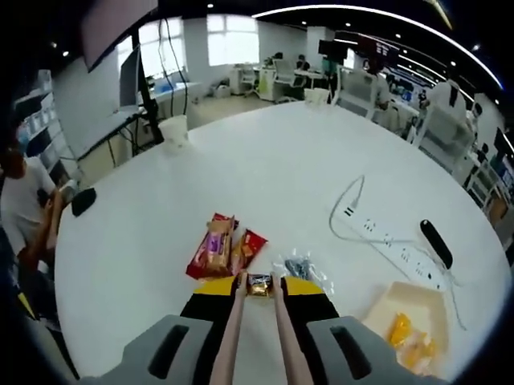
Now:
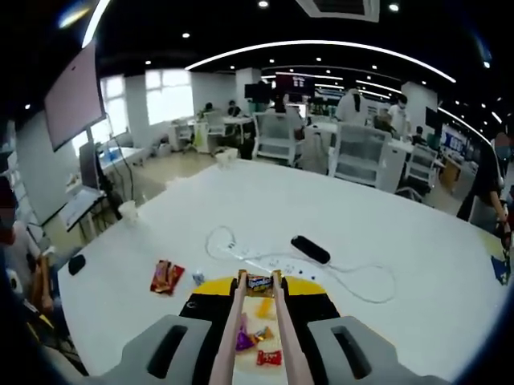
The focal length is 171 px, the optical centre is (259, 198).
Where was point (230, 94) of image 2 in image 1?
[299, 48]
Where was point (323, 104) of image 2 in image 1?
[393, 83]
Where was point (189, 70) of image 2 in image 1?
[257, 19]
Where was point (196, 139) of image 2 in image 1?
[260, 85]
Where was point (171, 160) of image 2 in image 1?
[230, 102]
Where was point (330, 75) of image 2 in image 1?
[406, 56]
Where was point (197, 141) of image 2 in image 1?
[261, 87]
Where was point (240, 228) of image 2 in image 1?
[356, 186]
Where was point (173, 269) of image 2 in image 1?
[243, 239]
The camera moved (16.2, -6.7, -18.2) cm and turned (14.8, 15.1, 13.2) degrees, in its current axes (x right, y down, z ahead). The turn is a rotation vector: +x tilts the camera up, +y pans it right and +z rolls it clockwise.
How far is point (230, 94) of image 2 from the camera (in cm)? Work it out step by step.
Same point in image 1: (299, 48)
Lens distortion: too large to triangulate
Depth ≈ 549.9 cm
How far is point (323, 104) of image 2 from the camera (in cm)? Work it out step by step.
Same point in image 1: (393, 83)
Lens distortion: too large to triangulate
Depth ≈ 496.0 cm
